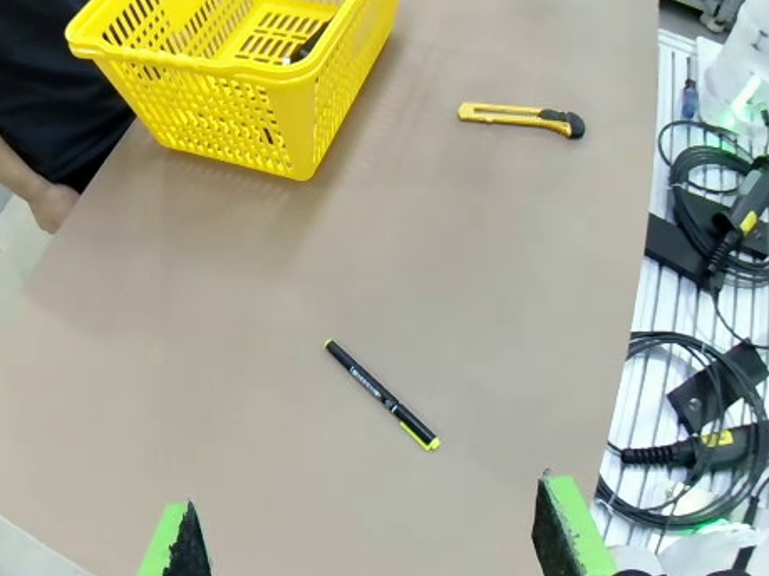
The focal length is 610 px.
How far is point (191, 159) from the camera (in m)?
0.649
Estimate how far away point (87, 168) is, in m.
0.865
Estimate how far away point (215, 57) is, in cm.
70.3
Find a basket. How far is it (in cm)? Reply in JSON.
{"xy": [196, 121], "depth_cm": 56.1}
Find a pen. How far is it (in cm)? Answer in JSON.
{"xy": [382, 396], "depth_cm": 51.3}
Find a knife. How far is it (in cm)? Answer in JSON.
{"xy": [520, 118], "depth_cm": 63.1}
